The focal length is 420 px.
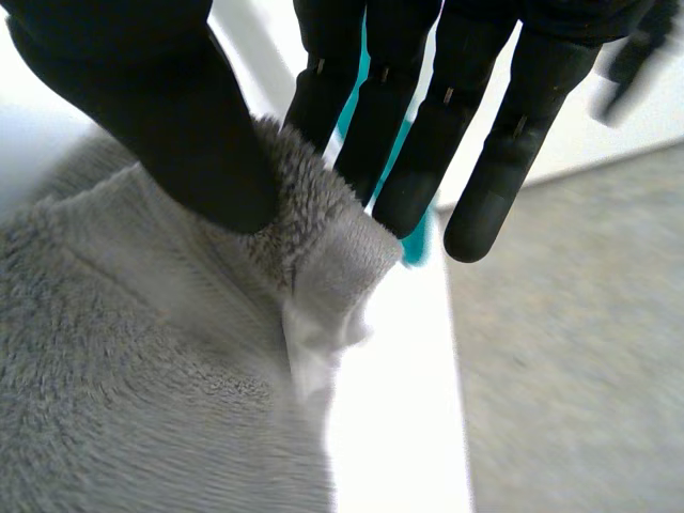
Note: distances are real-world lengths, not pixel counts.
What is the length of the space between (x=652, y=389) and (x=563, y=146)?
1.423ft

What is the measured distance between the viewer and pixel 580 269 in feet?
2.293

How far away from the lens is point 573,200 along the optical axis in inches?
30.77

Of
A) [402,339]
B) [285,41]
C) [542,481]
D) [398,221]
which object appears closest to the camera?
[398,221]

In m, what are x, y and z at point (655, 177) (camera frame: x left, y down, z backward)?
(-0.554, -0.131, -0.728)

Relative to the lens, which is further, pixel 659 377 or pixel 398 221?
pixel 659 377

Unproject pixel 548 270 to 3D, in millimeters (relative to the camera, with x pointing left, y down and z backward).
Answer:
(-364, 31, -725)

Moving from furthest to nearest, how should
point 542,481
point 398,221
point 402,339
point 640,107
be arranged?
point 640,107 → point 542,481 → point 402,339 → point 398,221

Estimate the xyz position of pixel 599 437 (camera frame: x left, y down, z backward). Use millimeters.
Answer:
(-349, 247, -558)

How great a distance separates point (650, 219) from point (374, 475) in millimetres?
651

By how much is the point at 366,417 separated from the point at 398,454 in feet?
0.227

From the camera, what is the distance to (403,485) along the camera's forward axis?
37.2 centimetres

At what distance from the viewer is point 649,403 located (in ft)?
1.812

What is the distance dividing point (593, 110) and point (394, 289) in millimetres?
516

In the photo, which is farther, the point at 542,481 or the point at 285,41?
the point at 542,481

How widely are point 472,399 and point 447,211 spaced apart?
400mm

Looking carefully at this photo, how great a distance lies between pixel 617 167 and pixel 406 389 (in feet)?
2.080

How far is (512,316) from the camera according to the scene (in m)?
0.709

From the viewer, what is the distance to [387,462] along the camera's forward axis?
1.166 ft

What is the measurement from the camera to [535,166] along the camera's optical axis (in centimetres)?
80.5

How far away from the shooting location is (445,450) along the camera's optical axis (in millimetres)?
523

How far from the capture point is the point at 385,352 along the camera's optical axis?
0.416 metres

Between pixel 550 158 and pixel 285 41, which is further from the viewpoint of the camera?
pixel 550 158
